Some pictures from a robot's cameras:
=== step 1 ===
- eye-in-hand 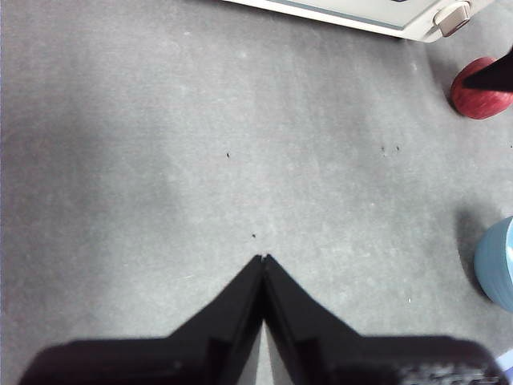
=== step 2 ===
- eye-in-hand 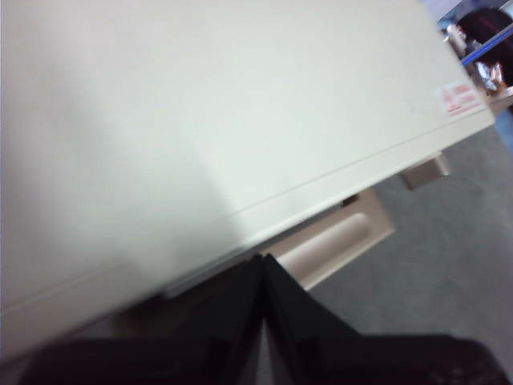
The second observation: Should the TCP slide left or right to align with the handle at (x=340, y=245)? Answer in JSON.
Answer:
{"result": "right"}
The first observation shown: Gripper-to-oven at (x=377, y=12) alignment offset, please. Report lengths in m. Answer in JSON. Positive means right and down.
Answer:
{"right_m": 0.119, "down_m": -0.115}
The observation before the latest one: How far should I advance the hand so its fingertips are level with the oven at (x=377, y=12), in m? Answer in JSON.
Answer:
{"result_m": 0.308}
